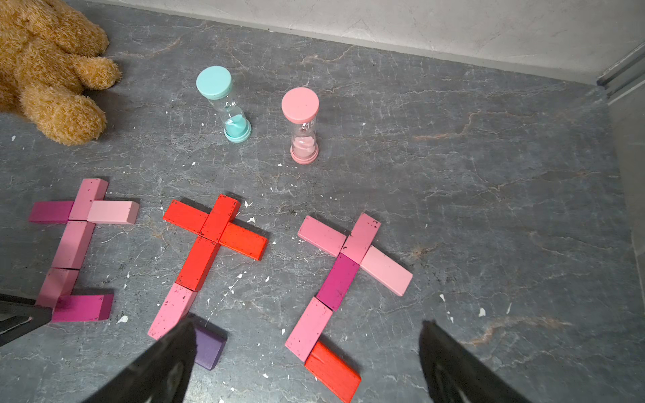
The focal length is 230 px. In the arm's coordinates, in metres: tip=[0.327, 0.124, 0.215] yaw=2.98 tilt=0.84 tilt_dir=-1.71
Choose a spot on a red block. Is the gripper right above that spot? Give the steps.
Red block: pixel (331, 369)
Spot straight below the gripper: (315, 309)
Error right in the image ~ 0.017 m
Error up in the image ~ -0.057 m
Image right, in the arm's axes = (cos(yaw), sin(yaw)) = (cos(2.98), sin(2.98)) = (-0.987, 0.161)
Image up, in the arm's axes = (-sin(yaw), cos(yaw)) = (-0.161, -0.987)
Move = error right * image right + error up * image up = 0.017 * (-0.987, 0.161) + (-0.057) * (-0.161, -0.987) = (-0.008, 0.059) m
Goal = tip + move = (0.327, 0.124) + (-0.008, 0.059) = (0.319, 0.183) m
Distance to move = sqrt((-0.008)**2 + 0.059**2) = 0.060 m
Lined up (within 0.02 m)? 0.060 >= 0.02, so no
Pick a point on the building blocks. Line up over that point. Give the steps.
Building blocks: pixel (217, 222)
Spot straight below the gripper: (315, 309)
Error right in the image ~ -0.133 m
Error up in the image ~ 0.100 m
Image right, in the arm's axes = (cos(yaw), sin(yaw)) = (cos(2.98), sin(2.98)) = (-0.987, 0.161)
Image up, in the arm's axes = (-sin(yaw), cos(yaw)) = (-0.161, -0.987)
Move = error right * image right + error up * image up = -0.133 * (-0.987, 0.161) + 0.100 * (-0.161, -0.987) = (0.115, -0.120) m
Goal = tip + move = (0.327, 0.124) + (0.115, -0.120) = (0.442, 0.004) m
Distance to move = sqrt(0.115**2 + (-0.120)**2) = 0.166 m
Already lined up (within 0.02 m)? 0.166 >= 0.02, so no
